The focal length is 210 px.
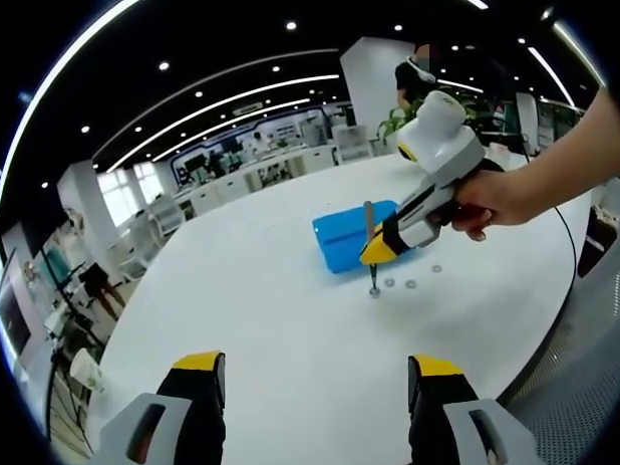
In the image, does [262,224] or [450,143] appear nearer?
[450,143]

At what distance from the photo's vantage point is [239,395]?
0.176m

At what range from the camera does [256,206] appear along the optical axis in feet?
2.699

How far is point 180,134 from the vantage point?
455.4 cm

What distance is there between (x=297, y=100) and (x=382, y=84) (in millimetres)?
2874

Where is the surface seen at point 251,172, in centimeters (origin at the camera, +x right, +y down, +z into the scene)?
(-80.3, -83.5, 276.0)

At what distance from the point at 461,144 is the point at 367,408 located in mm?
247

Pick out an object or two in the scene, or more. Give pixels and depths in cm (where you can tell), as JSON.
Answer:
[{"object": "container", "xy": [352, 234], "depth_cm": 41.4}, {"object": "washers", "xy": [412, 285], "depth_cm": 26.0}, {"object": "tweezers", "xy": [369, 221]}]

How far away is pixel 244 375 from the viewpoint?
0.657ft

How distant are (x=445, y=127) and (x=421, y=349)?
0.214 metres

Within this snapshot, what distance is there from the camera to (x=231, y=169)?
4.866 metres

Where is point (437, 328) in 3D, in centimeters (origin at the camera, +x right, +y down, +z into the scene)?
(14.3, 10.5, 18.8)

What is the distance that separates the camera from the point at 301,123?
485.6 centimetres

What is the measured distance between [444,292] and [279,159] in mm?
2919

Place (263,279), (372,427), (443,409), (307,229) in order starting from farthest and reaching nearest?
(307,229) → (263,279) → (372,427) → (443,409)

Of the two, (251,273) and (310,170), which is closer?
(251,273)

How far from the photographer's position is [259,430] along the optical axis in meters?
0.135

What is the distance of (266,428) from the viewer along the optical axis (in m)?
0.137
